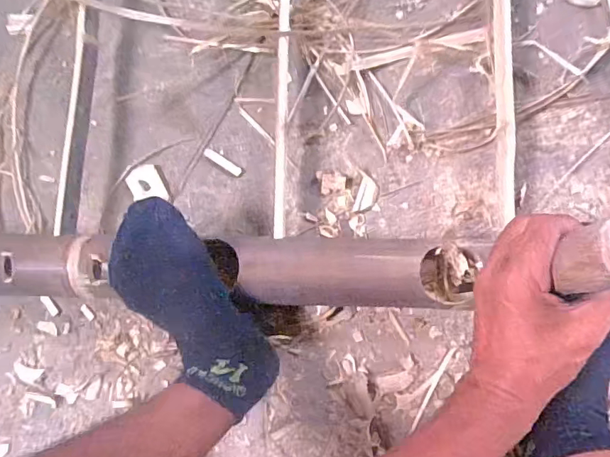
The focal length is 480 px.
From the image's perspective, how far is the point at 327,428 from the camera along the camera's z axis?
529 mm

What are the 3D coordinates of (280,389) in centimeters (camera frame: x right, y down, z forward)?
(-2.7, 17.8, 53.4)

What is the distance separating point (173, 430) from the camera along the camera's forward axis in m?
0.362

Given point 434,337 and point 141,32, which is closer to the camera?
point 434,337

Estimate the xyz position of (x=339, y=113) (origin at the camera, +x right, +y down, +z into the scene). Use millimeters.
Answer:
(39, -131, 549)

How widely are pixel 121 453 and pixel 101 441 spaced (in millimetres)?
19

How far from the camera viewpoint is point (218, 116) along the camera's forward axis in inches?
22.21

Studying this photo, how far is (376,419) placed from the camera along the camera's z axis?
521 mm

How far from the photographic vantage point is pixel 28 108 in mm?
588

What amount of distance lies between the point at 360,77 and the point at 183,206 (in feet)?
0.824

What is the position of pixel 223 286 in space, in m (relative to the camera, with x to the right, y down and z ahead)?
(-0.079, 0.056, 0.464)

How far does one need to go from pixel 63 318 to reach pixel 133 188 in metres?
0.174

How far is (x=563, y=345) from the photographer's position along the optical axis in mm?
316

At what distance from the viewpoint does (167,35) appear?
22.36 inches

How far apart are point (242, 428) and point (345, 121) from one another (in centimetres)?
36.3

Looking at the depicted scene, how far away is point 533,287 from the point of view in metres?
0.315

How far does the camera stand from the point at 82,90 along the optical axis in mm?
534

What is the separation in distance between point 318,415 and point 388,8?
0.468 m

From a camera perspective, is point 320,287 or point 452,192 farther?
point 452,192

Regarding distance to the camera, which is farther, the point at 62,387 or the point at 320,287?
the point at 62,387

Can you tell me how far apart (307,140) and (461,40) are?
206 mm
